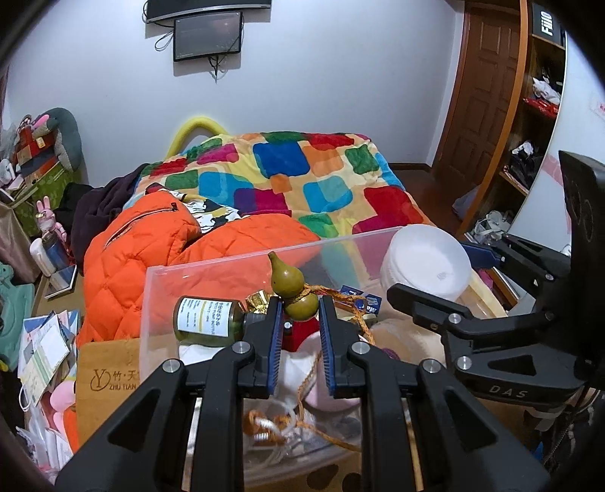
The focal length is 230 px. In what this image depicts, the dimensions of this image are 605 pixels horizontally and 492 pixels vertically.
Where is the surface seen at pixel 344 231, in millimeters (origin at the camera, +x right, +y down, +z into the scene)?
(102, -33, 561)

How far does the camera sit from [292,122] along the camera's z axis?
1489 mm

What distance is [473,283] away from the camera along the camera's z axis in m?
0.440

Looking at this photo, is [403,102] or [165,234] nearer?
[165,234]

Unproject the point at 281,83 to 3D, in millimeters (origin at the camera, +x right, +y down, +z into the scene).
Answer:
(-138, -1049, 1255)

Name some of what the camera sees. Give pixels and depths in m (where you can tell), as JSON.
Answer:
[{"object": "orange padded jacket", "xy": [151, 242], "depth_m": 0.259}, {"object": "clear plastic storage box", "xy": [226, 261]}, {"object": "colourful patchwork blanket", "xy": [302, 174], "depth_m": 0.671}, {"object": "bamboo desktop", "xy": [109, 375]}, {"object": "olive-green gourd ornament", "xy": [289, 278], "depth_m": 0.113}, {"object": "wooden shelf", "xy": [529, 114]}]

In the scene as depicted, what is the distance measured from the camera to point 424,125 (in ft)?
5.981

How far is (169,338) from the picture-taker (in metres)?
0.155

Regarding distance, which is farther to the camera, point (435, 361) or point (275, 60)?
point (275, 60)

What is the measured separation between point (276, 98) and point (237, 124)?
31.7 cm

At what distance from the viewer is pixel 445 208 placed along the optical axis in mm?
1664

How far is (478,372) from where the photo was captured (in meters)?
0.064

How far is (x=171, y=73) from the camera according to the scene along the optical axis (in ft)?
3.092

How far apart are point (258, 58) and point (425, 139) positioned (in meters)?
1.759

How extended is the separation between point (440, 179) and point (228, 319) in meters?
2.482

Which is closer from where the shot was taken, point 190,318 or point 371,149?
point 190,318

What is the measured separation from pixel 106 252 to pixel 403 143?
7.543 feet

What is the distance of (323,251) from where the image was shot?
209mm
